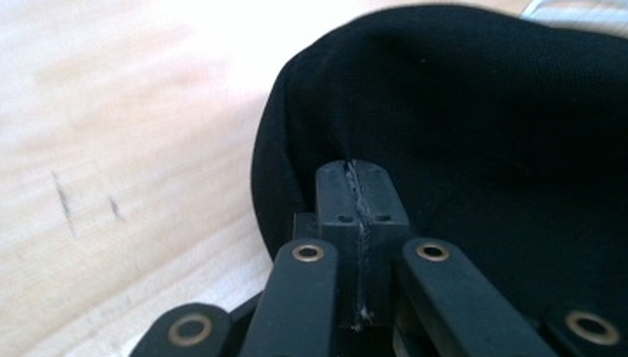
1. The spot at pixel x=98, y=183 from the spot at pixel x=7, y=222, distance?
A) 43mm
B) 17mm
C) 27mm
A
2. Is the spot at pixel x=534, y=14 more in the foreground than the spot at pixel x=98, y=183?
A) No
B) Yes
A
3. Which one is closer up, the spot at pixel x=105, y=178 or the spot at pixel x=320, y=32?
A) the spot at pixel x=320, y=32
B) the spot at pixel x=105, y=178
B
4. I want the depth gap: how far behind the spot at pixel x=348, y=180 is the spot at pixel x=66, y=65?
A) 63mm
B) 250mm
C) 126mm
C
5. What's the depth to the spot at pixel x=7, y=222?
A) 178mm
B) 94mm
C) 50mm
A
